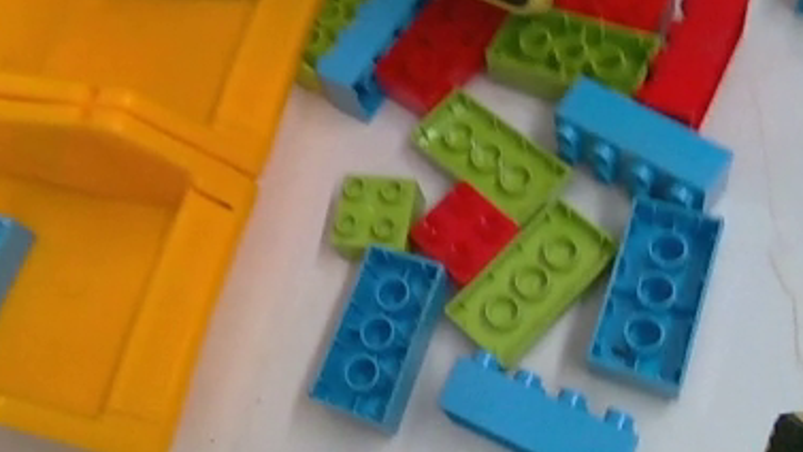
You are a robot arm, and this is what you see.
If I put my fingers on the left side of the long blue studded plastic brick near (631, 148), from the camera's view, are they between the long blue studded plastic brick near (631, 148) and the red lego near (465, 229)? Yes
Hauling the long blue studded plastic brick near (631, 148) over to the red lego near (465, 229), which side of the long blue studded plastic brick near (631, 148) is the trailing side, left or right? Right
